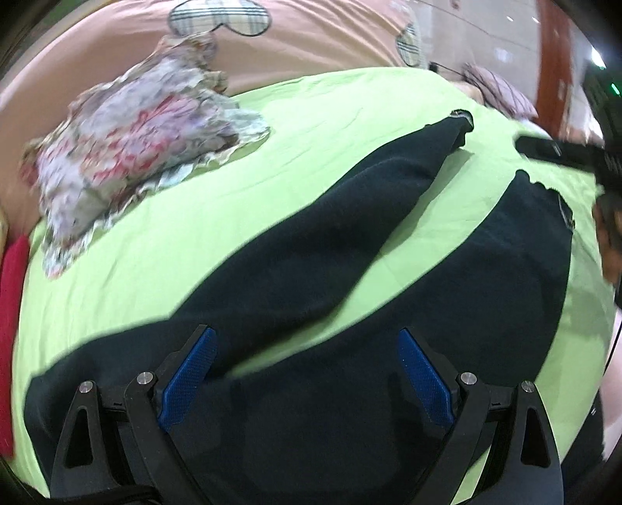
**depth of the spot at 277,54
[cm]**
38.6 cm

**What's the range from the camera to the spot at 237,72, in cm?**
37.2 cm

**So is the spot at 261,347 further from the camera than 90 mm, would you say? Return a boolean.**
true

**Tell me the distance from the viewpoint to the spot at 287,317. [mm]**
157 mm

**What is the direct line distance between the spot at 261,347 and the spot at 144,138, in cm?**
34.0 cm

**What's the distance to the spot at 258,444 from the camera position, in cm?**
11.1 cm

